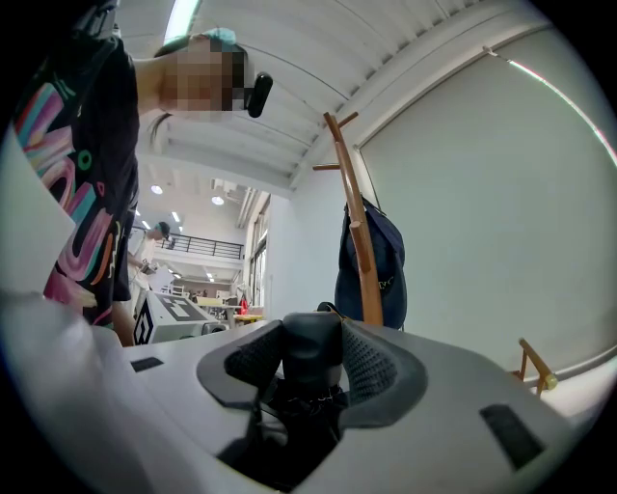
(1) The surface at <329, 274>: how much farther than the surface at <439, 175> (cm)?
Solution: 65.6 centimetres
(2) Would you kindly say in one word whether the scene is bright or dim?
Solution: Bright
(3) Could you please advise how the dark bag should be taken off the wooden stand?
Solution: Lift it gently, steadying the stand.
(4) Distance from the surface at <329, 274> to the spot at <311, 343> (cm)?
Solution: 134.9 centimetres
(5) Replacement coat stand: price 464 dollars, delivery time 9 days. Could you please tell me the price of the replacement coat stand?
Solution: The replacement coat stand costs 464 dollars.
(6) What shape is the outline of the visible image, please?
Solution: Roughly circular, with dark corners.
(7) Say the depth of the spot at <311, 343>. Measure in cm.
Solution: 9.4 centimetres
